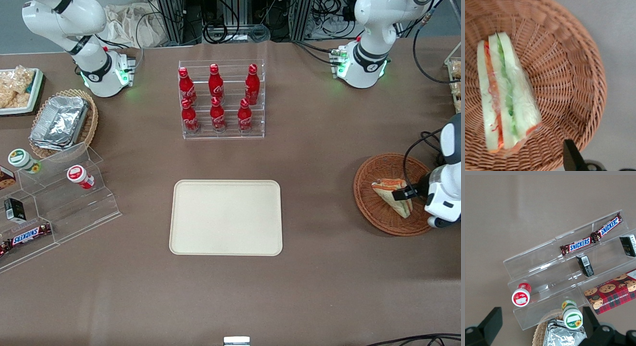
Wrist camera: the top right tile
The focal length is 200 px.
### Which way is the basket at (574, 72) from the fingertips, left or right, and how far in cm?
right: 7.0

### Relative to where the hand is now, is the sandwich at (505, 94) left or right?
left

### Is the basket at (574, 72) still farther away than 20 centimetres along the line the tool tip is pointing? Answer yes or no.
no

